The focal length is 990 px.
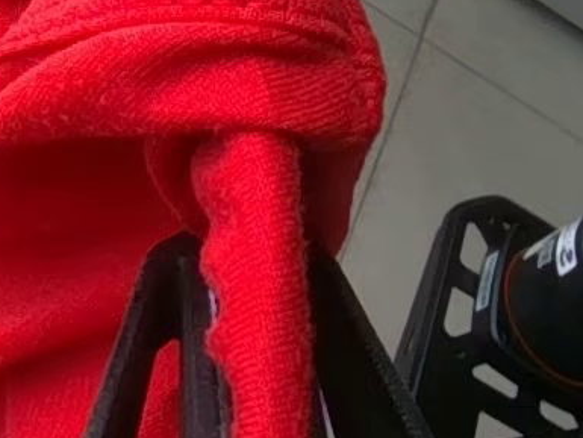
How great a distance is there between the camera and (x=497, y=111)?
1.47m

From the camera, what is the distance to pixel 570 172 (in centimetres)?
147.2

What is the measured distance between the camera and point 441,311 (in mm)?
583

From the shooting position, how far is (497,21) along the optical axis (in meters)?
1.56

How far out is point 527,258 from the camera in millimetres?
582

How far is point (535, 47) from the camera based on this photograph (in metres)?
1.57

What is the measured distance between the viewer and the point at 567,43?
161.6cm

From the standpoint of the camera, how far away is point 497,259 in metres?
0.60
